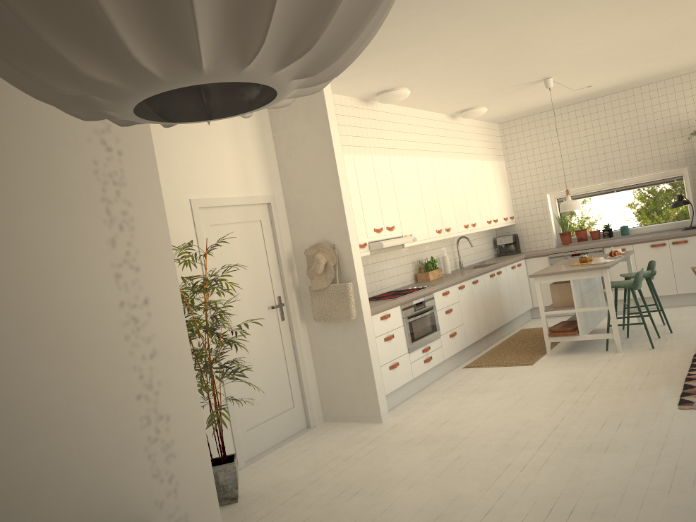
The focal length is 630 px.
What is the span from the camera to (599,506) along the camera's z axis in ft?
10.2

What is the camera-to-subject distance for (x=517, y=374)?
5991 millimetres

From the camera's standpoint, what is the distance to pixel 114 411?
6.26 feet

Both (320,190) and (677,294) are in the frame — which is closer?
(320,190)

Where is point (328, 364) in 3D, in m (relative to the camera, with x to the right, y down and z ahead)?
(-0.17, 0.90, 5.43)

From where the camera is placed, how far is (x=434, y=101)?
6901 mm

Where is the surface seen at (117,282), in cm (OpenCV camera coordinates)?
(-73, 7, 198)

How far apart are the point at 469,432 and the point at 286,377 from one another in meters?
1.58

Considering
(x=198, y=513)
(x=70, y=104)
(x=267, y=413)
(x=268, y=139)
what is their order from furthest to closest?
(x=268, y=139) → (x=267, y=413) → (x=198, y=513) → (x=70, y=104)

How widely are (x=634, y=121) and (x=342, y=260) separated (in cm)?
535

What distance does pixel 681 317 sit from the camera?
7223mm

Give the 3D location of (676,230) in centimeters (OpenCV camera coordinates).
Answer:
(434, -41, 826)

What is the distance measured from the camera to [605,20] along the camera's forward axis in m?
4.95

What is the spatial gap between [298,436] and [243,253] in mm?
1592

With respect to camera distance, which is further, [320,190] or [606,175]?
[606,175]

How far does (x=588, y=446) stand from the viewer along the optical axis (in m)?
3.91

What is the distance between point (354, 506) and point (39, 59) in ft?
11.5

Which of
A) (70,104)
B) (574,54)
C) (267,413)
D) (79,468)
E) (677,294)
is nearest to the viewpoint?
(70,104)

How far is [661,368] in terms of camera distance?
5.32m

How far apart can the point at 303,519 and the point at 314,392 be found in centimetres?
192

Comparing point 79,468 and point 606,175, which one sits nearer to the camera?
point 79,468

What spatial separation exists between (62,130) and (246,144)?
3336mm

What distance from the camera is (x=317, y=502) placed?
3.79 metres
